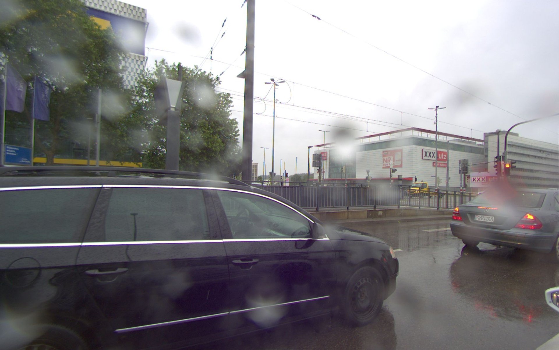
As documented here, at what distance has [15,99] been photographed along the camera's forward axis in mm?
24253

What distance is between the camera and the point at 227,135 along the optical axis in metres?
38.0

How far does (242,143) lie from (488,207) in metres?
6.46

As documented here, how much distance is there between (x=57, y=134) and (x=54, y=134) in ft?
15.9

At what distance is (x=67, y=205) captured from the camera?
191 centimetres

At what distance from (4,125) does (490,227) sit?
38644 millimetres

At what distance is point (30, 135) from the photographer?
26.7 meters

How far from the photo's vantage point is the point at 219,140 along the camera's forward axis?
36044mm

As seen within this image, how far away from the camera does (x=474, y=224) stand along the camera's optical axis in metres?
6.12

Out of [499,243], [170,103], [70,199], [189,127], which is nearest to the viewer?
[70,199]

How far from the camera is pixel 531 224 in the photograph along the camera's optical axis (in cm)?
541

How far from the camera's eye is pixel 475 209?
6119mm

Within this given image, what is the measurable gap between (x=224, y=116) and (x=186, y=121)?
16.8ft

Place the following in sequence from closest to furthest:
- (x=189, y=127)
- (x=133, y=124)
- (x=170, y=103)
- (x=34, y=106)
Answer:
(x=170, y=103) → (x=34, y=106) → (x=133, y=124) → (x=189, y=127)

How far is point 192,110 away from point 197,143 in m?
4.28

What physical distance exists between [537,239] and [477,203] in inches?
45.3

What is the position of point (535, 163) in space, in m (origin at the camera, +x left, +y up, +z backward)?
(-4.84, 0.25, -5.46)

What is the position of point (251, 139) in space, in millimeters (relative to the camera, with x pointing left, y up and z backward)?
(924, 1124, -8866)

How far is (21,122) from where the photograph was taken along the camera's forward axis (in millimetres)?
31210

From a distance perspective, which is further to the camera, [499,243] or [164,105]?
[164,105]

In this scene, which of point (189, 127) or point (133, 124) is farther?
point (189, 127)

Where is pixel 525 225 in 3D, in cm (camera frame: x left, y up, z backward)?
(-465, -89, -547)

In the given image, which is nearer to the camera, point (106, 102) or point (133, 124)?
point (106, 102)
